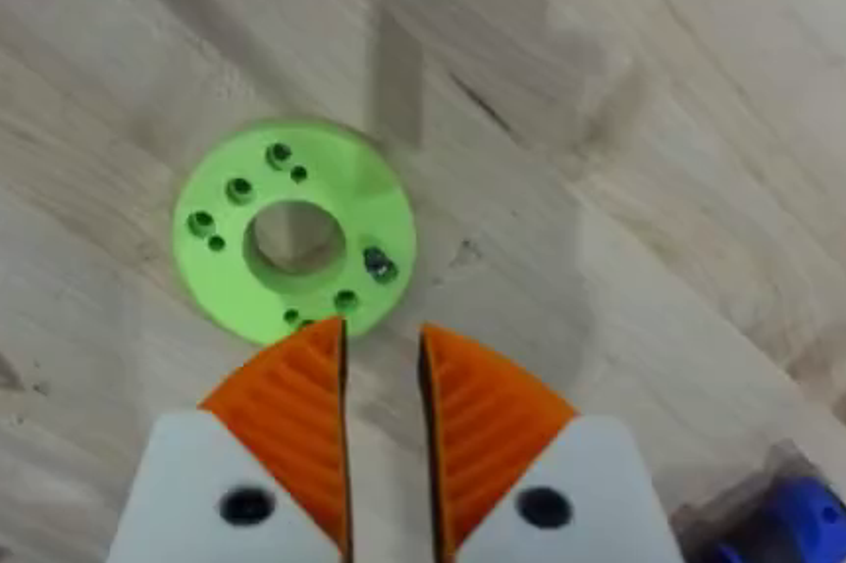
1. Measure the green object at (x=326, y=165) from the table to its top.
Roughly 0.020 metres.
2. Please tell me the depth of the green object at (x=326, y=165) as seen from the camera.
Roughly 0.250 metres.
